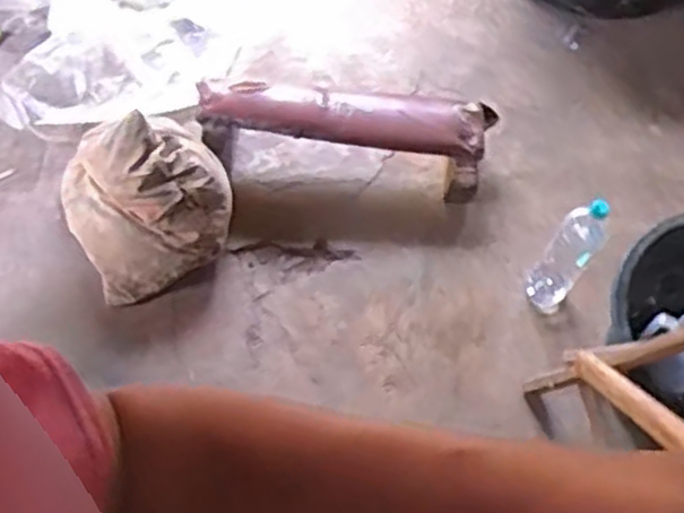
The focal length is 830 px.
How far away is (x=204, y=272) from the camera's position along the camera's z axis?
1.701 meters

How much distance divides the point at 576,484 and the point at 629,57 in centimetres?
219.8

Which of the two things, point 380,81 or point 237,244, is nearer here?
point 237,244

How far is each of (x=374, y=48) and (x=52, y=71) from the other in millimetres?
837

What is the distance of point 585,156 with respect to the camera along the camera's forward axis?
2.150 m

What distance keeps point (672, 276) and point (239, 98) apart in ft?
3.232

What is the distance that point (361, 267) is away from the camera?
70.49 inches

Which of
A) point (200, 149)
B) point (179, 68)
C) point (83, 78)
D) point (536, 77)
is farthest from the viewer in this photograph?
point (536, 77)

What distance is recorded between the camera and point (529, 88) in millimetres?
2354

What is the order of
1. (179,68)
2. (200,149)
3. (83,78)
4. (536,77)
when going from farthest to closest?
(536,77), (179,68), (83,78), (200,149)

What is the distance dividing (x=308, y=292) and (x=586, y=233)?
580 mm

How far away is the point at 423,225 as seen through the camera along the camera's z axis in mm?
1929

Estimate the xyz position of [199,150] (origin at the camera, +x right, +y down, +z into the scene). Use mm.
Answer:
(-285, -211, 1656)

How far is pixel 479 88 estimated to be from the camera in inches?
83.80

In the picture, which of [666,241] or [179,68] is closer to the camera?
[666,241]

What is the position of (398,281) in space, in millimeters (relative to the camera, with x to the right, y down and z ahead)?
(121, 55, 1783)

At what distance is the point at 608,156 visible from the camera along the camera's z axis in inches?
85.08

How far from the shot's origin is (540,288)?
176.8cm

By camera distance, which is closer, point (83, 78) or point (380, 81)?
point (83, 78)

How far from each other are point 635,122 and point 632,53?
0.204 m

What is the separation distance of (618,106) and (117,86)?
1.321 m

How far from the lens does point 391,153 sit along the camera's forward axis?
6.273ft

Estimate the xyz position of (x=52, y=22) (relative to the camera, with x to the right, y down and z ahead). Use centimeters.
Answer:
(-72.0, -58.3, 205.6)
